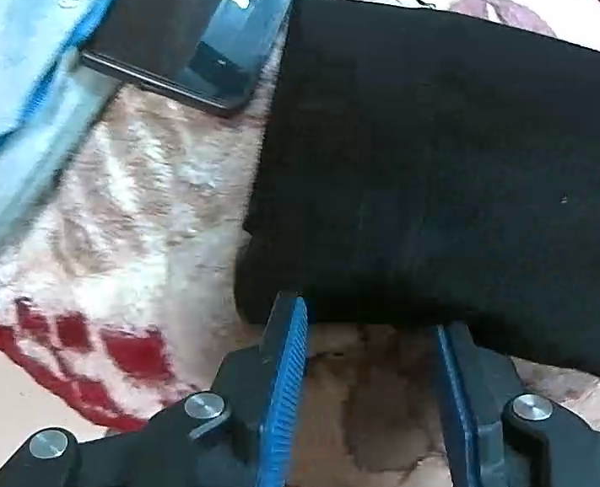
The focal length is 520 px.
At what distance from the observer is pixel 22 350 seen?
20.8cm

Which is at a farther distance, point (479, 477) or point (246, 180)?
point (246, 180)

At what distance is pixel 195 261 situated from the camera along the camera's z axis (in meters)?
0.186

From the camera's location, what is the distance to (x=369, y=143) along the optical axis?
17.2 cm

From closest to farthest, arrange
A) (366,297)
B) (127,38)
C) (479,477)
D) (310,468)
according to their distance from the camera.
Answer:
(479,477), (366,297), (127,38), (310,468)

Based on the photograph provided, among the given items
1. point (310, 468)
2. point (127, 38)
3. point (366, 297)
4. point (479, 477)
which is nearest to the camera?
point (479, 477)

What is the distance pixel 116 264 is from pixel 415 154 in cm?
11.6

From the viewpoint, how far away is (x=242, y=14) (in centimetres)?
20.1

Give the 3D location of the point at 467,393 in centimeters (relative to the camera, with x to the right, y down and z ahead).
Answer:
(2.8, 2.7, 8.4)

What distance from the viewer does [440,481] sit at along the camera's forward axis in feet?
0.632

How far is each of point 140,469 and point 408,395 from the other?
0.441 feet

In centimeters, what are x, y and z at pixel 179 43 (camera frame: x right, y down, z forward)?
(-4.9, -7.7, 19.1)

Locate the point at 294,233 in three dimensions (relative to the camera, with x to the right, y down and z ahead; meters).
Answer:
(-0.002, -0.003, 0.172)

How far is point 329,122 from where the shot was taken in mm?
177

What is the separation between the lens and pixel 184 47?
0.627 ft

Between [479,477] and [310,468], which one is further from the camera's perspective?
[310,468]

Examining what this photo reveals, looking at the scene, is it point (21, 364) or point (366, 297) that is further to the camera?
point (21, 364)

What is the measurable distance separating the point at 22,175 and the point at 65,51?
0.161ft

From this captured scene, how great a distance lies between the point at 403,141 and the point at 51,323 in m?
0.157

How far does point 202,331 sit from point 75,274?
0.180 ft

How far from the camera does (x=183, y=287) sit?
0.612ft

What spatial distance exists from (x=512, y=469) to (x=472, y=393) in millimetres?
17

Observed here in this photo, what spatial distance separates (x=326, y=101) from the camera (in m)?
0.179
